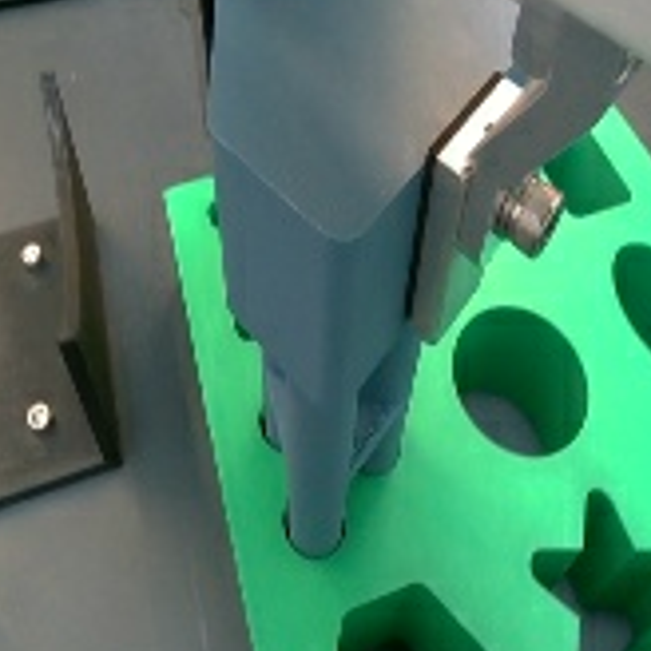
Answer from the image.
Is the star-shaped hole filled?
No, the star-shaped hole is empty.
How far is the surface at (77, 418) to the green block located at (557, 613)? No need to be exact. Don't use digits.
twenty centimetres
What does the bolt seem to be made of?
The bolt seems to be made of metal.
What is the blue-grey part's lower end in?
Its lower end is in holes in the green board.
